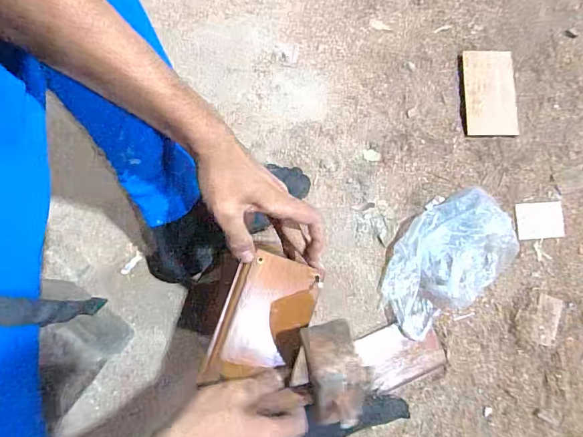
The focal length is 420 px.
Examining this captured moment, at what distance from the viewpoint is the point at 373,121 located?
2.303 feet

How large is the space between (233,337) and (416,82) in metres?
0.546

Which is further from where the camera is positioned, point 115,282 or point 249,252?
point 115,282

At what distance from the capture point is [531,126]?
2.321 ft

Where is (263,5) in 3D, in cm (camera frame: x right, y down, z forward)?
(-5.0, -37.3, 72.9)

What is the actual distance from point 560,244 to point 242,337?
0.561m

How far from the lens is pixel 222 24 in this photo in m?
0.713

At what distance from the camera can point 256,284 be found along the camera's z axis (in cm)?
40.6

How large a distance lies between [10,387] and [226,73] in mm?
522

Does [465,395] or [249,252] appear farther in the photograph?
[465,395]

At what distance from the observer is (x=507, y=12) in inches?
29.67

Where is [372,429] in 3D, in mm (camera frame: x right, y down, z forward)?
(115, 302, 594)

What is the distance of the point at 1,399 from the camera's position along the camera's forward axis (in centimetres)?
32.3

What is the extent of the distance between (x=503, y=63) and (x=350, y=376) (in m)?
0.624

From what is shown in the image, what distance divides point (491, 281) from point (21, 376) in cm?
60.8

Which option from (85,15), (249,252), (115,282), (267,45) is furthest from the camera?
(267,45)

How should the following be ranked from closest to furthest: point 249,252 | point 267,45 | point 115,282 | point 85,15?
point 85,15, point 249,252, point 115,282, point 267,45

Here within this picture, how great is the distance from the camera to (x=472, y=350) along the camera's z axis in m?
0.632

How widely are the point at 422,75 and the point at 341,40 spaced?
0.155 metres

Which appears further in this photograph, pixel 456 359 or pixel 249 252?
pixel 456 359

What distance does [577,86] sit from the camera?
73.3 cm

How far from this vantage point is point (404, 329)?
0.618 metres

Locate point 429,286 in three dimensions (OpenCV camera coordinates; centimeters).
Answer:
(20.8, 10.3, 62.7)
